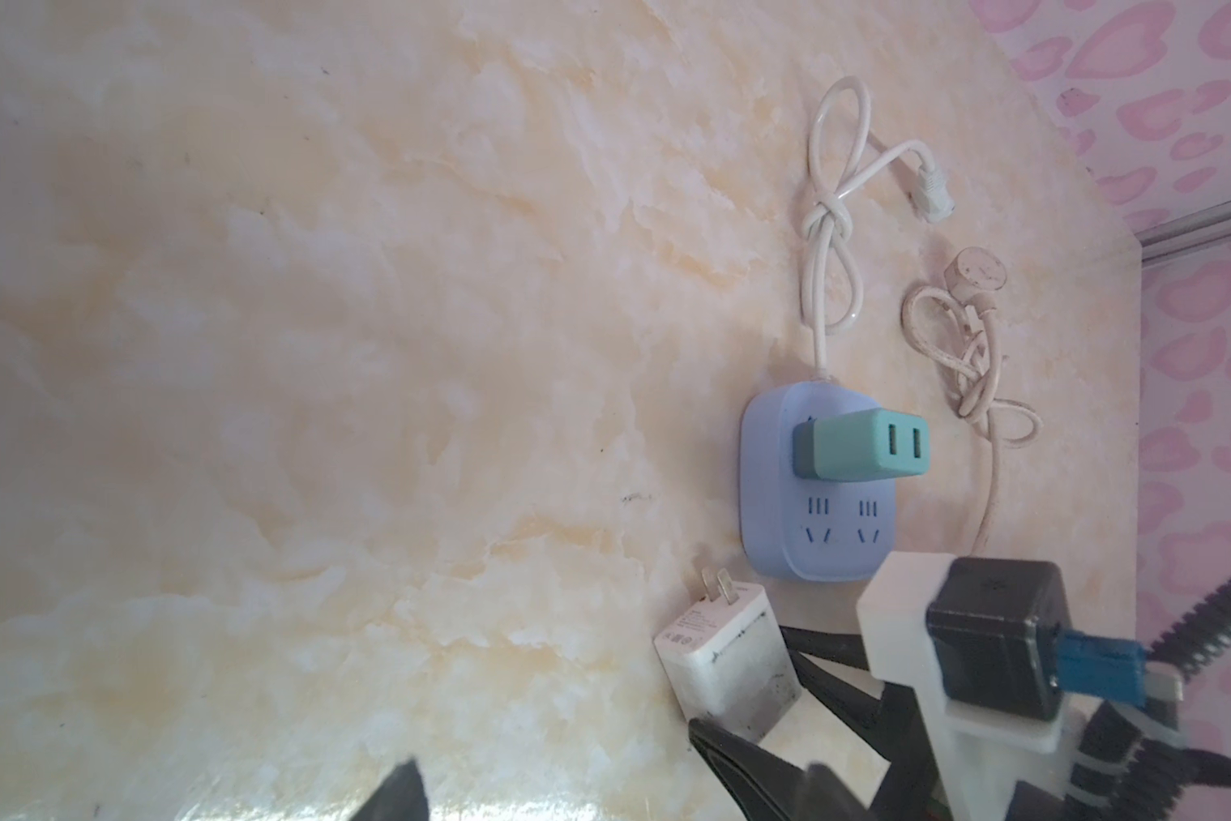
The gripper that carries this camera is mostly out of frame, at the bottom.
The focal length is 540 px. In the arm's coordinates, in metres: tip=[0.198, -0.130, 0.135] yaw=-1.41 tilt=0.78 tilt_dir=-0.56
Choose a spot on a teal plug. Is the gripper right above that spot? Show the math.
Teal plug: pixel (861, 451)
Where the gripper would land: (421, 656)
Error right in the image ≈ 0.168 m
Error up in the image ≈ 0.076 m
Image right, in the arm's axes = (cos(yaw), sin(yaw)) = (cos(-1.41), sin(-1.41)) = (0.160, -0.987)
Image up, in the arm's axes = (-sin(yaw), cos(yaw)) = (0.987, 0.160)
Move = error right × image right + error up × image up = 0.168 × (0.160, -0.987) + 0.076 × (0.987, 0.160) = (0.102, -0.154) m
New position = tip + move = (0.198, -0.130) + (0.102, -0.154) = (0.300, -0.284) m
Distance to move = √(0.102² + (-0.154)²) = 0.185 m
Lined up (within 0.02 m)? 0.185 ≥ 0.02, so no
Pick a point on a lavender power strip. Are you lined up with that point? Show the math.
Lavender power strip: pixel (820, 496)
Where the gripper would land: (421, 656)
Error right in the image ≈ 0.189 m
Error up in the image ≈ 0.061 m
Image right, in the arm's axes = (cos(yaw), sin(yaw)) = (cos(-1.41), sin(-1.41)) = (0.160, -0.987)
Image up, in the arm's axes = (-sin(yaw), cos(yaw)) = (0.987, 0.160)
Move = error right × image right + error up × image up = 0.189 × (0.160, -0.987) + 0.061 × (0.987, 0.160) = (0.090, -0.177) m
New position = tip + move = (0.198, -0.130) + (0.090, -0.177) = (0.288, -0.307) m
Distance to move = √(0.090² + (-0.177)²) = 0.199 m
Lined up (within 0.02 m)? 0.199 ≥ 0.02, so no
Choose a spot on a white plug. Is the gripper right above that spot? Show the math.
White plug: pixel (727, 666)
Where the gripper would land: (421, 656)
Error right in the image ≈ 0.124 m
Error up in the image ≈ -0.012 m
Image right, in the arm's axes = (cos(yaw), sin(yaw)) = (cos(-1.41), sin(-1.41)) = (0.160, -0.987)
Image up, in the arm's axes = (-sin(yaw), cos(yaw)) = (0.987, 0.160)
Move = error right × image right + error up × image up = 0.124 × (0.160, -0.987) + (-0.012) × (0.987, 0.160) = (0.008, -0.124) m
New position = tip + move = (0.198, -0.130) + (0.008, -0.124) = (0.206, -0.254) m
Distance to move = √(0.008² + (-0.124)²) = 0.124 m
Lined up (within 0.02 m)? 0.124 ≥ 0.02, so no
